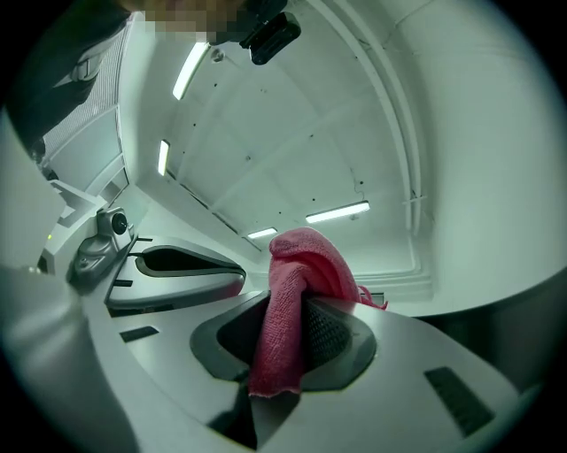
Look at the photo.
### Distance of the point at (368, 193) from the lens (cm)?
roughly 227.6 cm

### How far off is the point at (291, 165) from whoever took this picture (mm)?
roughly 2322 mm

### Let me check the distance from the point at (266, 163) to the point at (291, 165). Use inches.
roughly 19.8 in

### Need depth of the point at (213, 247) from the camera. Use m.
roughly 4.284 m

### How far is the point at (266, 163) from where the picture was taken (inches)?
roughly 95.4 in

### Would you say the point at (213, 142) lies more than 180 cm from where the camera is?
yes

